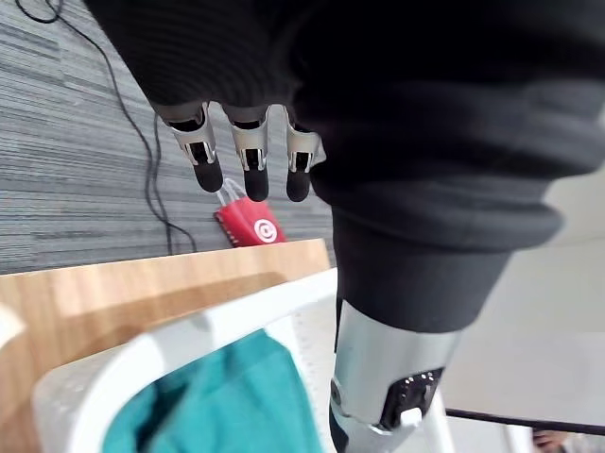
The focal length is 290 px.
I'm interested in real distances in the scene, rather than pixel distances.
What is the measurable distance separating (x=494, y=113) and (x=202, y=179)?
159 millimetres

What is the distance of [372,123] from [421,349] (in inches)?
1.83

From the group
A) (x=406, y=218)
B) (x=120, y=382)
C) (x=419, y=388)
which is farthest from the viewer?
(x=120, y=382)

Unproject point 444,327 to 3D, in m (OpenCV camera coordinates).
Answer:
(0.027, 0.019, 0.059)

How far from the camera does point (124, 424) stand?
0.408 ft

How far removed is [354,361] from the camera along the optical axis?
0.068 meters

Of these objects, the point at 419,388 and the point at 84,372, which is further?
the point at 84,372

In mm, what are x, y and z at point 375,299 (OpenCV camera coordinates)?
(13, 13, 58)

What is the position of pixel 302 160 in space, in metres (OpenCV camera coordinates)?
(-0.004, -0.040, 0.155)

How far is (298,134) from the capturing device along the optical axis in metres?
0.134

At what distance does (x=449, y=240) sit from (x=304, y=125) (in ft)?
0.126

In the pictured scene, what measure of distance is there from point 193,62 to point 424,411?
10.3 centimetres

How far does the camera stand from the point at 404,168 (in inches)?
1.88

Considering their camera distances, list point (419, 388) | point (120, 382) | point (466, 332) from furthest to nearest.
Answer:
point (466, 332) > point (120, 382) > point (419, 388)

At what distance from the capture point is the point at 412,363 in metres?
0.063

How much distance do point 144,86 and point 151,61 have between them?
0.063 feet

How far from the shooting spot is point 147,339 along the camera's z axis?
10.5 cm

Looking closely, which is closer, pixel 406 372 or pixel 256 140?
pixel 406 372

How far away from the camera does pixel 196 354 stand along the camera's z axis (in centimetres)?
11.1

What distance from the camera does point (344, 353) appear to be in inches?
2.79

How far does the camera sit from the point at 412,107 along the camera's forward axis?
4.4cm

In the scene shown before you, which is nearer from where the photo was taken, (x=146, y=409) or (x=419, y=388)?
(x=419, y=388)
